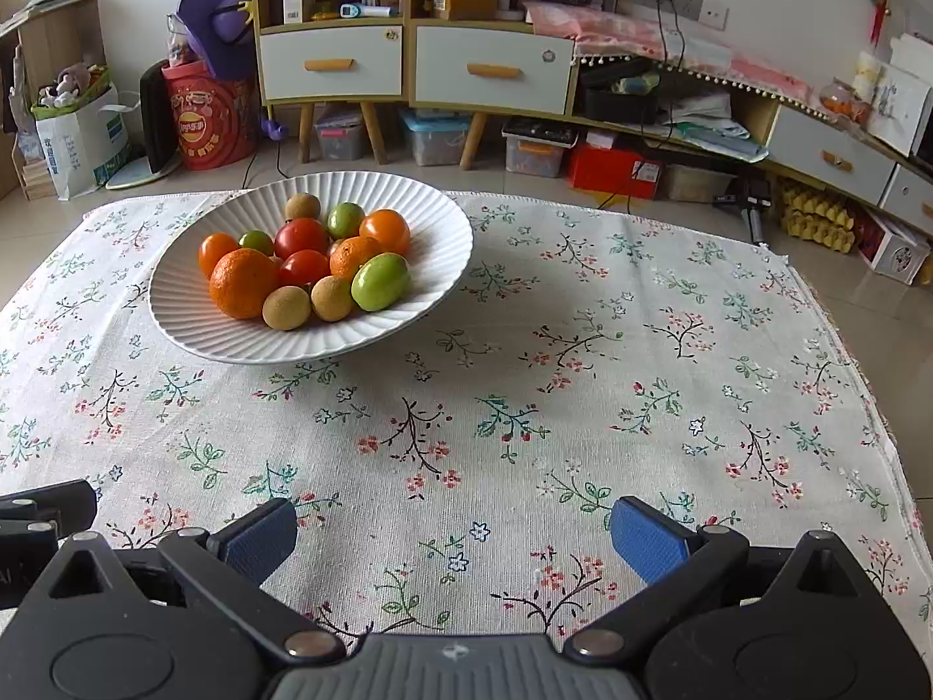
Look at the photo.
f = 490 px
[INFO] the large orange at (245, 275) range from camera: 24.7 centimeters.
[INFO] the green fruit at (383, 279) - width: 3.5 centimeters.
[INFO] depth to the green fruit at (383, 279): 24.8 centimeters.
